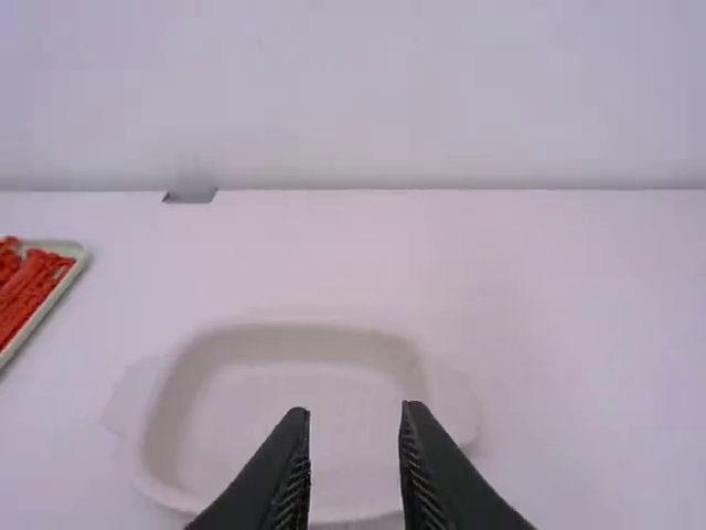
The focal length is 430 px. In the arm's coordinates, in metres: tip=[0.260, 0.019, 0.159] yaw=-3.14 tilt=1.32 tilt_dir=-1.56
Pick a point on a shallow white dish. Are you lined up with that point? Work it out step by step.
Shallow white dish: pixel (291, 385)
Going straight down, the gripper lands: below the picture
Gap right in the picture ≈ -0.055 m
Gap up in the picture ≈ 0.147 m
Picture right, in the arm's axes = (cos(yaw), sin(yaw)) = (cos(-3.14), sin(-3.14)) = (-1.000, -0.002)
Picture up, in the arm's axes = (-sin(yaw), cos(yaw)) = (0.002, -1.000)
Move = gap right × picture right + gap up × picture up = -0.055 × (-1.000, -0.002) + 0.147 × (0.002, -1.000) = (0.055, -0.147) m
New position = tip + move = (0.260, 0.019) + (0.055, -0.147) = (0.315, -0.128) m
Length of the move = √(0.055² + (-0.147)²) = 0.157 m
Lined up (within 0.02 m)? 0.157 ≥ 0.02, so no
